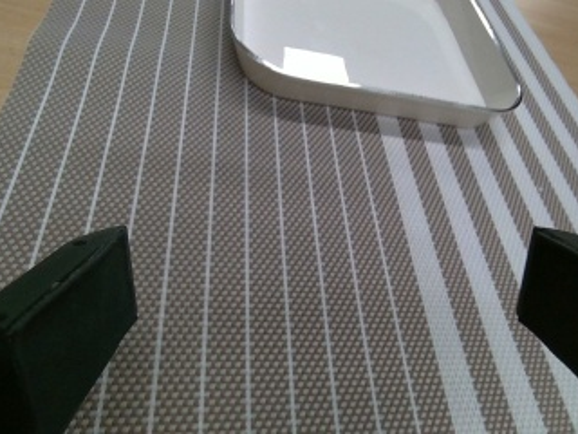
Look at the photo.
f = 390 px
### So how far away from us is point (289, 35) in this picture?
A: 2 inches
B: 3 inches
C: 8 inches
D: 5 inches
C

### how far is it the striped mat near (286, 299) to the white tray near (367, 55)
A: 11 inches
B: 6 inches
B

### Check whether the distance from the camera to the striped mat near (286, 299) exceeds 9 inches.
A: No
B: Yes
A

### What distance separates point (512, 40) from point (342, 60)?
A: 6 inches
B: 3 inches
A

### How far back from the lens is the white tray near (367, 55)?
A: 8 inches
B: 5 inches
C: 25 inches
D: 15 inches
A

